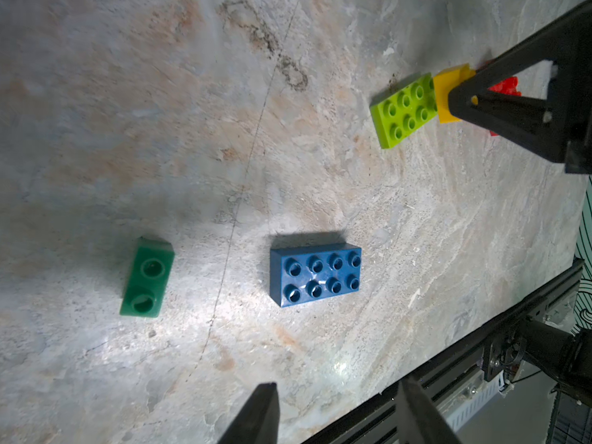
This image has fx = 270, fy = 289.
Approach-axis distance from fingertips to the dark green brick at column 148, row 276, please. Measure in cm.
3.9 cm.
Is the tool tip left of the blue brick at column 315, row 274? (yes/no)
No.
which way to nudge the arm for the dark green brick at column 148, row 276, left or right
Left.
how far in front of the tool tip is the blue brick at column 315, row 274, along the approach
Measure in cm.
8.7 cm.
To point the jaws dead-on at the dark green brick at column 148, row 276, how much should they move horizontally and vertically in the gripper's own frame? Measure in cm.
8.4 cm to the left, 2.1 cm up.
